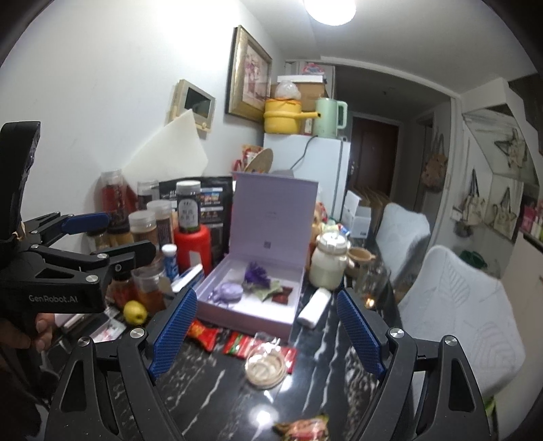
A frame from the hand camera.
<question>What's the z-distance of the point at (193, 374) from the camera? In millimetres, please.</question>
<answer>289 mm.</answer>
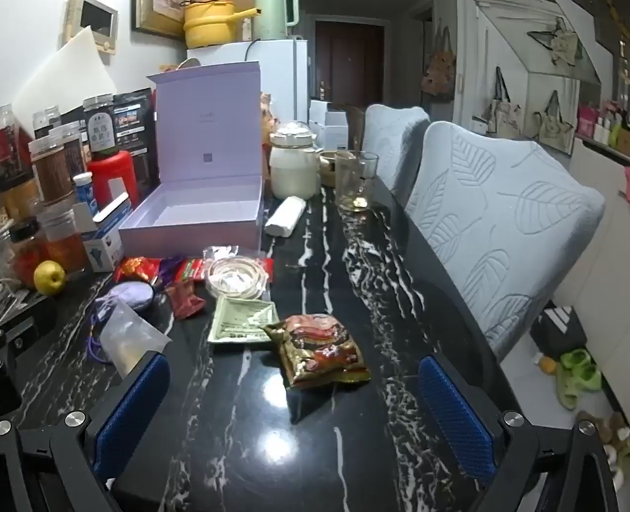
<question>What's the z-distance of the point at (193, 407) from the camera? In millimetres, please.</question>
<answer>224 mm.</answer>
